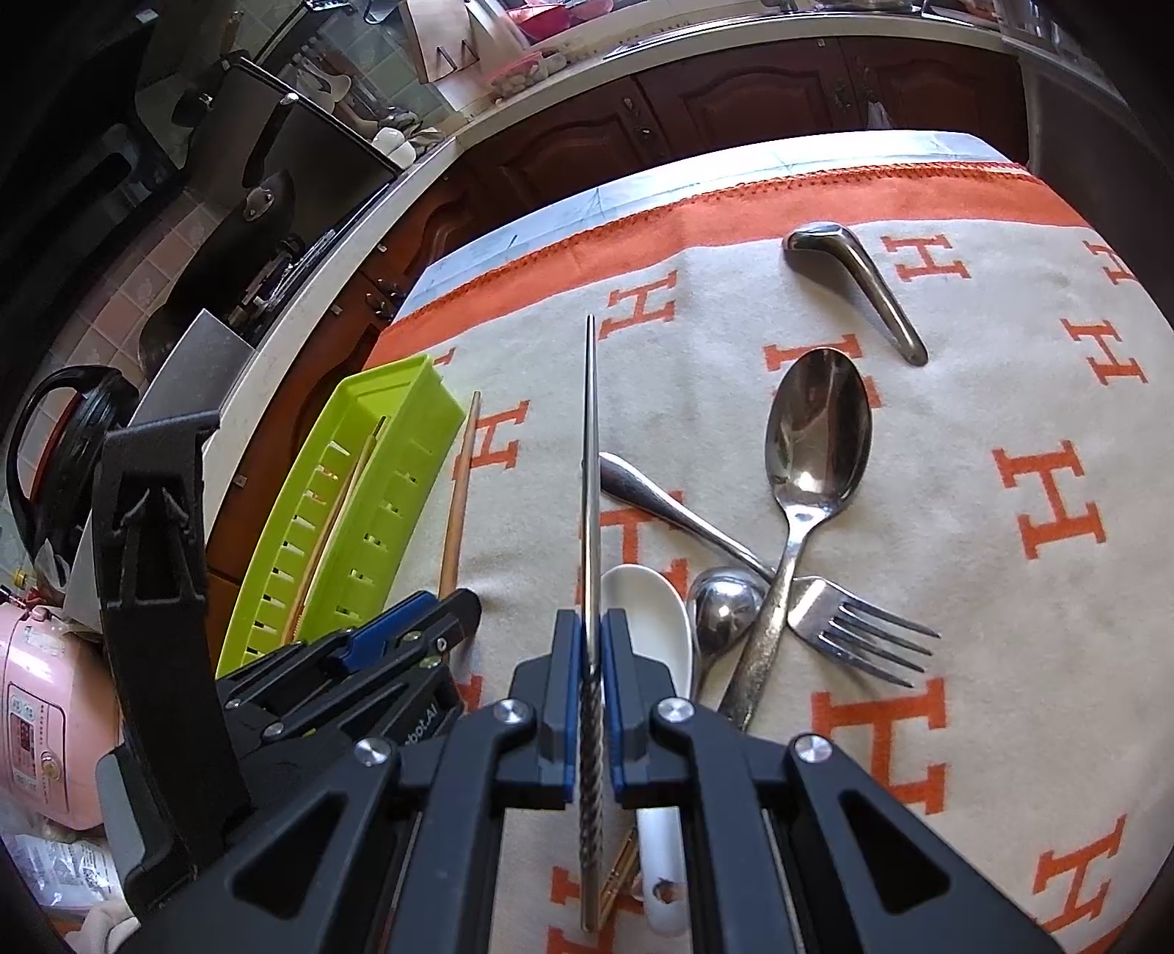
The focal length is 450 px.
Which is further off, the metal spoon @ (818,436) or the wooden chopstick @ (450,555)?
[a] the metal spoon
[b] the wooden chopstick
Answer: b
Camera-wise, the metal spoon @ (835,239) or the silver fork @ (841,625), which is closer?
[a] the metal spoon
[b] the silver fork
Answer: b
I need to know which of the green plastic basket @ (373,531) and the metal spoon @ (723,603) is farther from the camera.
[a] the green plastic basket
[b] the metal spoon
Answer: a
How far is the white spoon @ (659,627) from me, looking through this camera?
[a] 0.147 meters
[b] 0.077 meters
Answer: a
